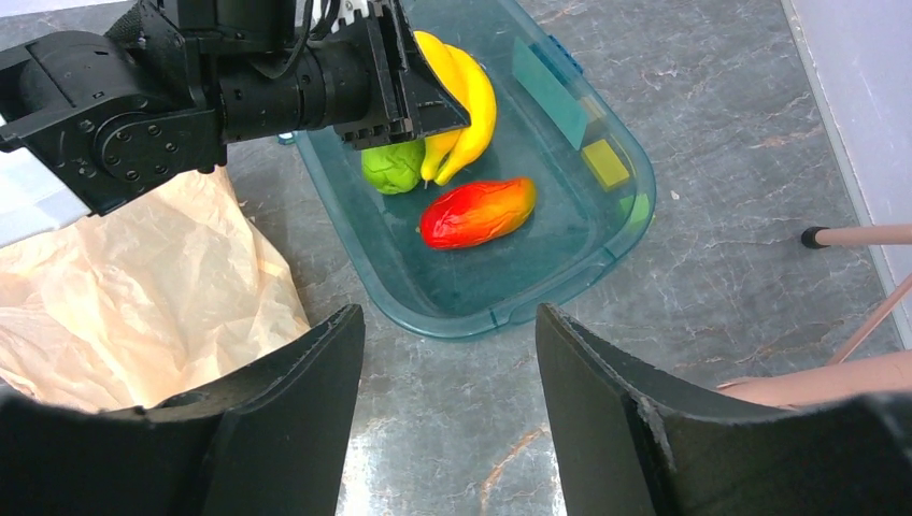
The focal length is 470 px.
side shift to align with the pale peach plastic bag at pixel (150, 300) (millimetres): left by 244
forward distance from the fingertips along the gripper's axis to the pale peach plastic bag at pixel (150, 300) (millimetres): 129
